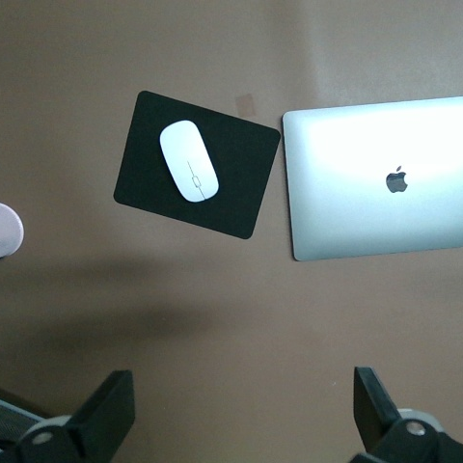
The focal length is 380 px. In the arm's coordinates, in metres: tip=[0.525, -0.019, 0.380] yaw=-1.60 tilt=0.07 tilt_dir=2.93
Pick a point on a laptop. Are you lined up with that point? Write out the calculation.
Laptop: at (389, 177)
Where the gripper would land: (265, 237)
Gap right in the picture: about 0.176 m
Gap up in the picture: about 0.083 m
Picture right, in the arm's axes = (cos(yaw), sin(yaw)) = (cos(-1.60), sin(-1.60)) = (-0.029, -1.000)
Picture up, in the arm's axes = (-sin(yaw), cos(yaw)) = (1.000, -0.029)
Move = gap right * picture right + gap up * picture up = 0.176 * (-0.029, -1.000) + 0.083 * (1.000, -0.029) = (0.078, -0.178) m
Goal = tip + move = (0.525, -0.019) + (0.078, -0.178) = (0.603, -0.197) m
Length of the move = sqrt(0.078^2 + (-0.178)^2) = 0.194 m
Lined up (within 0.02 m)? 0.194 >= 0.02, so no
